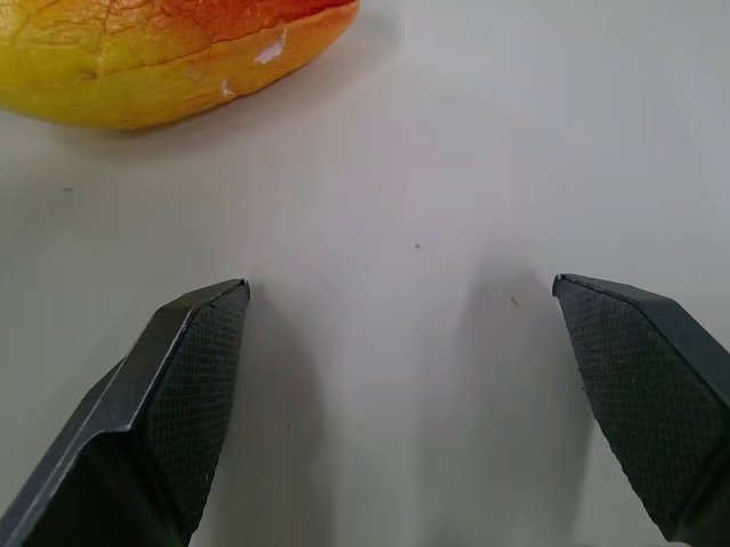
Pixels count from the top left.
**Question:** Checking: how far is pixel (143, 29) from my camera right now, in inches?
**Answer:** 3.7 inches

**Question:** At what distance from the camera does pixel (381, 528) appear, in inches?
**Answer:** 3.2 inches

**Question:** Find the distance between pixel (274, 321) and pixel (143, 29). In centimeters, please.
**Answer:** 6.8 centimeters

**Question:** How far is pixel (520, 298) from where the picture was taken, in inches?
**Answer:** 4.2 inches

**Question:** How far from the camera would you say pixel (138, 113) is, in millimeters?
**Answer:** 108 millimeters

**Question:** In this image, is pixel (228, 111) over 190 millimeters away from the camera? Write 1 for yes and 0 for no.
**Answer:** 0

